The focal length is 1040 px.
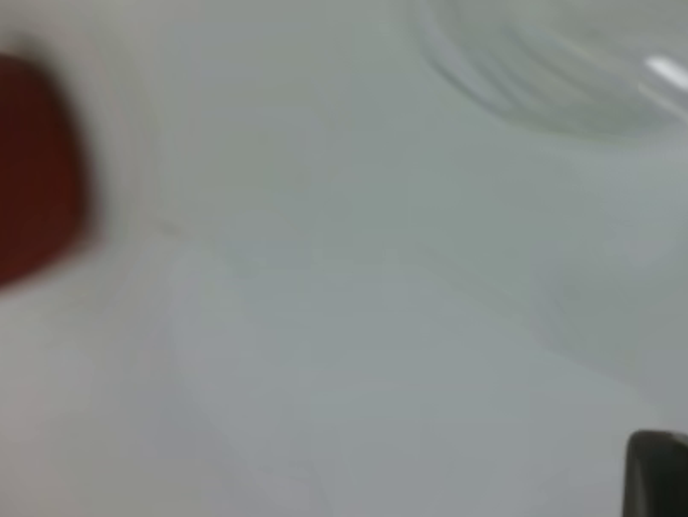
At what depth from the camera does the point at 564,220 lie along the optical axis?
22.4cm

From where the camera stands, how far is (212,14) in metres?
0.30

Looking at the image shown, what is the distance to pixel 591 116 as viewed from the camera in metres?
0.21

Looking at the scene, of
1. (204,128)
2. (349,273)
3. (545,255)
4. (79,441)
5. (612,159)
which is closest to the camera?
(612,159)

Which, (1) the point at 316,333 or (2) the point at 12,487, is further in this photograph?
(2) the point at 12,487

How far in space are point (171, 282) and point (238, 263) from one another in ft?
0.16

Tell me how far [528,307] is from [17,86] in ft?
0.73

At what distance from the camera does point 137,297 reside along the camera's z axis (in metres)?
0.40

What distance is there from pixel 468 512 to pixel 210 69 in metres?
0.15

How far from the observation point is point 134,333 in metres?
0.41

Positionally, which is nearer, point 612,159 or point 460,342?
point 612,159

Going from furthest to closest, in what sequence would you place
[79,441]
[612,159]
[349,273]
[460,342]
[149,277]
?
[79,441] → [149,277] → [349,273] → [460,342] → [612,159]

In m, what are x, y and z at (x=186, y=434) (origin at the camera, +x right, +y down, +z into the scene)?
(-0.059, 0.067, 0.404)

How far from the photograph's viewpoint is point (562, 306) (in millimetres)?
234

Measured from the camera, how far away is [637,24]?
0.19 meters

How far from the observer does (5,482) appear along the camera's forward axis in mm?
599

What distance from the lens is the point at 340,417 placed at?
1.048ft

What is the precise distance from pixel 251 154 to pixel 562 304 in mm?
116

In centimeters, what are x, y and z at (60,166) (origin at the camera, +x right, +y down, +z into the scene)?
(-10.0, -3.3, 37.8)

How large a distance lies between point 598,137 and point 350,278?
0.332ft

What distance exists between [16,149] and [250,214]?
0.10m

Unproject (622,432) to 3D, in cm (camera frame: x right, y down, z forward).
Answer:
(6.3, 3.9, 23.3)

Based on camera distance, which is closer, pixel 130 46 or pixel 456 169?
pixel 456 169
